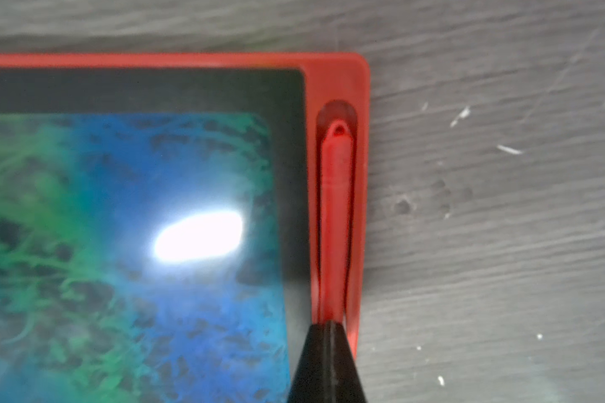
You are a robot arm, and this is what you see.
1. In the end effector's frame, what displacement reaches the red stylus @ 334,205, in millimetres? A rough figure will do.
left: 0 millimetres, up: 48 millimetres and forward: 0 millimetres
